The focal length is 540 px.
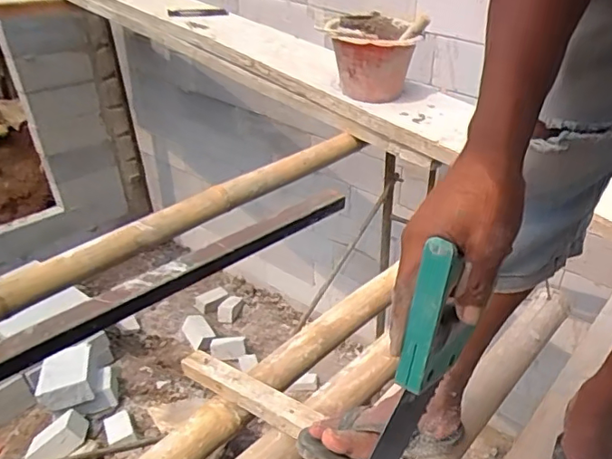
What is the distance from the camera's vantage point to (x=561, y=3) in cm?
36.0

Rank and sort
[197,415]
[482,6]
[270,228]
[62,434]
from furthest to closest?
[62,434] → [482,6] → [270,228] → [197,415]

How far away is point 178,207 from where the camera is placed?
1421 mm

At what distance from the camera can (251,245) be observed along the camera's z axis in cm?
138.4

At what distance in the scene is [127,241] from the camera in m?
1.333

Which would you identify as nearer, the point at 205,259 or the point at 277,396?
the point at 277,396

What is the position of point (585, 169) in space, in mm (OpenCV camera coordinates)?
(294, -63, 545)

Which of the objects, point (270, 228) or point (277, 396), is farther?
point (270, 228)

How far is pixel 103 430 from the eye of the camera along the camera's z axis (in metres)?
2.600

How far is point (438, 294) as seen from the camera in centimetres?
35.5

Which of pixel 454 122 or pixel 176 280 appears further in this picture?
pixel 454 122

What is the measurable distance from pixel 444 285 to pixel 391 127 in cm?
138.9

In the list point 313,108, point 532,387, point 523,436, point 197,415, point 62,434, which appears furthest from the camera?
point 62,434

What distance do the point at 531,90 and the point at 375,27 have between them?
5.554 feet

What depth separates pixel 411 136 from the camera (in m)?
1.629

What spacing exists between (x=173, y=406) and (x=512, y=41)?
2718 millimetres

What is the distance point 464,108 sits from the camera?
1.762 meters

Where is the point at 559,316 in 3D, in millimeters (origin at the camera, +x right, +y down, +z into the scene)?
(486, 165, 965)

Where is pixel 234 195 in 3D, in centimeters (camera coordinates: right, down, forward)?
(-18.6, -8.4, 152.4)

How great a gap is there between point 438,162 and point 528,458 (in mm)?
1062

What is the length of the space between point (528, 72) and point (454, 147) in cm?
125.4

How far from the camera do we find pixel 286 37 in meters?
2.370

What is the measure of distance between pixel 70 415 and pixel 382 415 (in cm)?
234.2
